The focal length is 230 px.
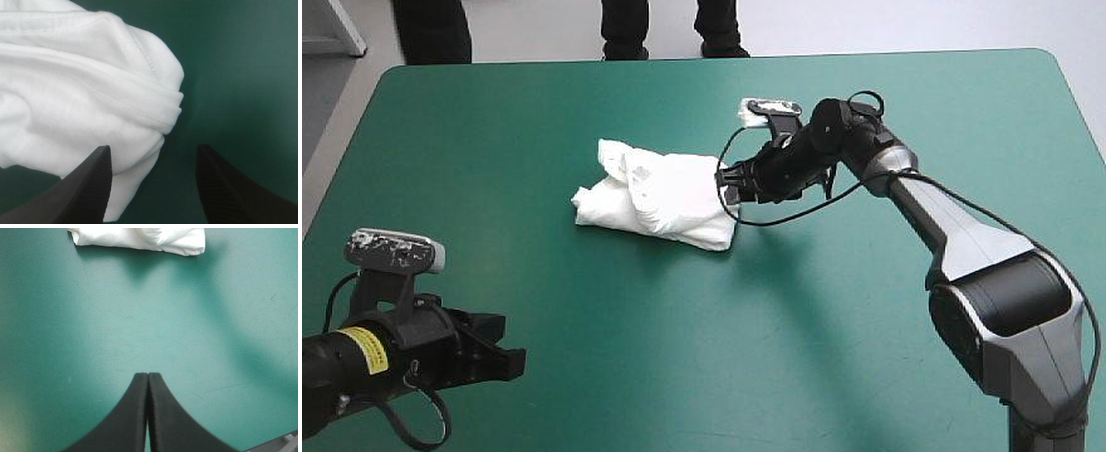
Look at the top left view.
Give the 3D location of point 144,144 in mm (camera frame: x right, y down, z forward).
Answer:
(-2, 25, 133)

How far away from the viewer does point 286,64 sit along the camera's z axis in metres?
0.137

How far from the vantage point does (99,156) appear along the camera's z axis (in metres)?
0.104

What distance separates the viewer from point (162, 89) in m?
0.130

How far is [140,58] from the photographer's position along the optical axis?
0.131 m

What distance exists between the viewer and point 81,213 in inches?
3.01

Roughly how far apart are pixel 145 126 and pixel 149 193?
66 mm

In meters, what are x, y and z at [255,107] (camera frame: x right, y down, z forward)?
(0.066, 0.004, 0.143)

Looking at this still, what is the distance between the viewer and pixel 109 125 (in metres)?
0.131

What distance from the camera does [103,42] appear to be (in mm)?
133

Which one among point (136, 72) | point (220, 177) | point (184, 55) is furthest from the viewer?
point (184, 55)

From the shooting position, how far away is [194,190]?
158 millimetres

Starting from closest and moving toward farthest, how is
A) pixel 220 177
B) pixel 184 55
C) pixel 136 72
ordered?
pixel 220 177 < pixel 136 72 < pixel 184 55

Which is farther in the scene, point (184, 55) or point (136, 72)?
point (184, 55)

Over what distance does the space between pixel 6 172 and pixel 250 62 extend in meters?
0.245

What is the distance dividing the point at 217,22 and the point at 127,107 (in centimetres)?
8.3

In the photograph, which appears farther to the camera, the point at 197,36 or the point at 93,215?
the point at 197,36

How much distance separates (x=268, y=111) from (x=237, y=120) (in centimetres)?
1.8

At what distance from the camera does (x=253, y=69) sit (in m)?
0.143

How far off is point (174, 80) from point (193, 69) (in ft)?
0.090

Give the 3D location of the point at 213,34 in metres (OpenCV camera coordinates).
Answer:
(0.043, -0.044, 0.154)

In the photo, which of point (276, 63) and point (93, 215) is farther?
point (276, 63)

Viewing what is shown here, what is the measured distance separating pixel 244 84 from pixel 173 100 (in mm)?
48
